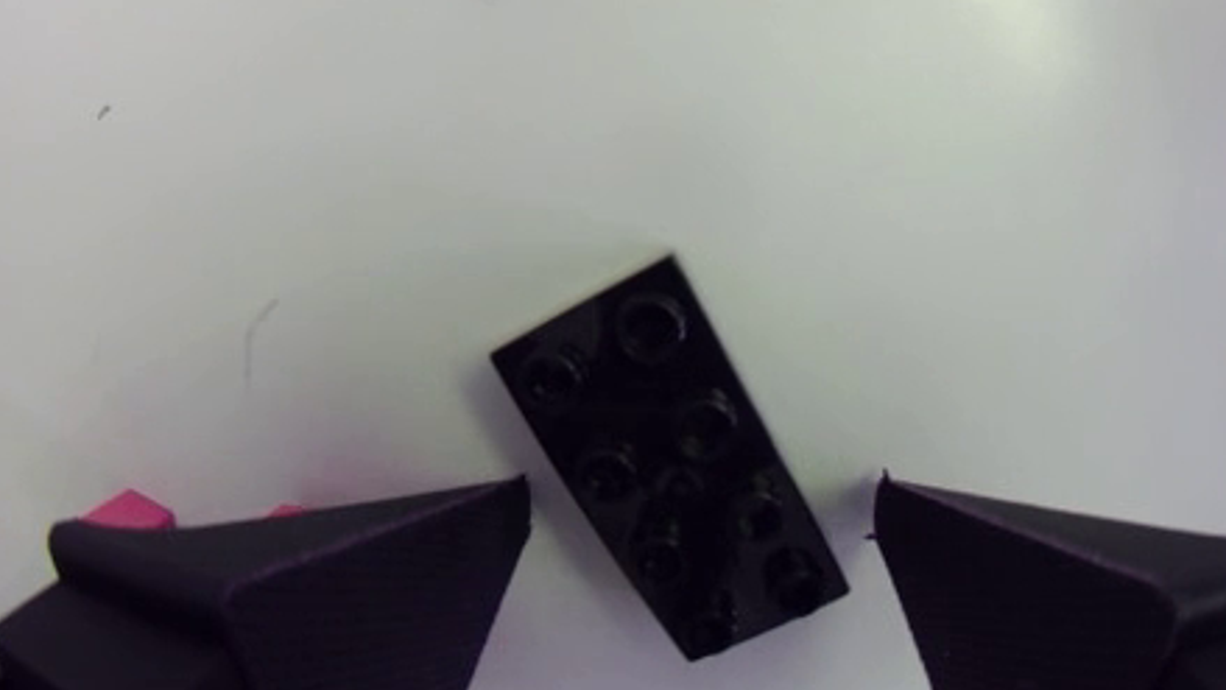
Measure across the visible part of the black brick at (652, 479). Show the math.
Physical size ≈ 3.5 cm
Opposite edges: (585, 516), (760, 422)
Apparent size = sqrt((760 - 585)^2 + (516 - 422)^2) = 199 px
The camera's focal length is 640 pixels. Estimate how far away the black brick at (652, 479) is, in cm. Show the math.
Distance = focal length * physical size / apparent size = 640 * 3.5 / 199 = 11.3 cm
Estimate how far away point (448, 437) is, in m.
0.112
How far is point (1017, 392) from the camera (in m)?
0.111
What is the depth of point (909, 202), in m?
0.105
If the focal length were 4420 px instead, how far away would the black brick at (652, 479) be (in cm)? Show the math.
Distance = focal length * physical size / apparent size = 4420 * 3.5 / 199 = 77.7 cm
